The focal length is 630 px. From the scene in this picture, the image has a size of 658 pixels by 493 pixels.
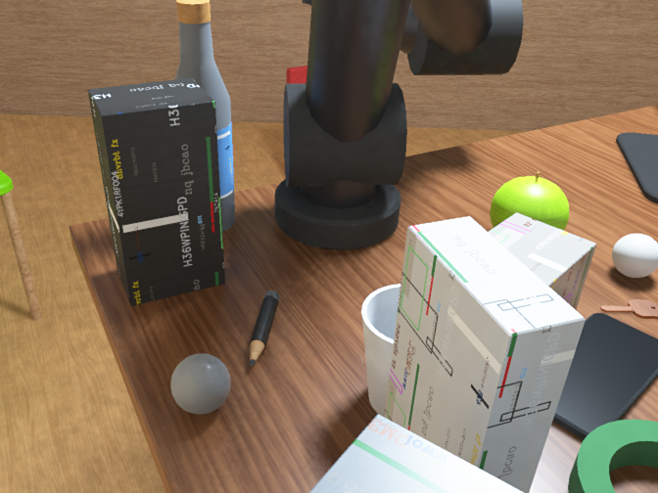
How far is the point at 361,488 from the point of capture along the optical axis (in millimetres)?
222

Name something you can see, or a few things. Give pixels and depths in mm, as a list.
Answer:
- phone (608,374): 502 mm
- box (478,350): 285 mm
- ball (201,383): 433 mm
- marker (263,325): 525 mm

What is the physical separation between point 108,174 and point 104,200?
217.4cm

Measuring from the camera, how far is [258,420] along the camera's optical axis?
17.93 inches

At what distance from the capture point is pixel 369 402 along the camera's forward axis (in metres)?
0.476

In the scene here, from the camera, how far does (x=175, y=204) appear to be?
530mm

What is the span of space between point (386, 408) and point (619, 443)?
0.158m

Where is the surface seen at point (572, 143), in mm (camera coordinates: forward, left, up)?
(926, -349, 149)

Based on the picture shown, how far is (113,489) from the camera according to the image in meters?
1.402

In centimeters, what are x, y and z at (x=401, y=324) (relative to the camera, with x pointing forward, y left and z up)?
(35.9, -4.1, -4.4)

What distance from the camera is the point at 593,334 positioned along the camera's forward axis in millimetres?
544

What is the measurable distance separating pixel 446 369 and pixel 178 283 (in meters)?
0.322

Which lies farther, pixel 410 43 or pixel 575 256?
pixel 410 43

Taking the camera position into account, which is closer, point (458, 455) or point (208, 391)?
point (458, 455)

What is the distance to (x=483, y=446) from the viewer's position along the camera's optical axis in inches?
11.63

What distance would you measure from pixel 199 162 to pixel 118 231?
0.088m

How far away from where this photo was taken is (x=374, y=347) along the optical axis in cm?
42.8
